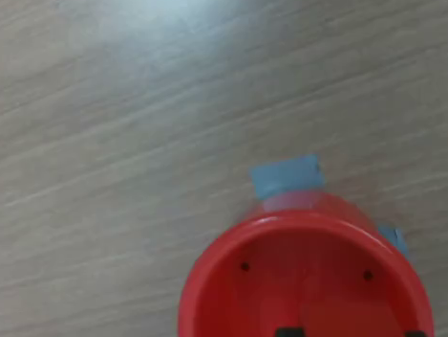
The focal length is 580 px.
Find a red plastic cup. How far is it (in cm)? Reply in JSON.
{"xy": [306, 262], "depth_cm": 28.5}
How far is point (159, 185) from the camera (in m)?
0.30
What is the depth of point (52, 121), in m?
0.30
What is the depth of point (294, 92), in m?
0.28
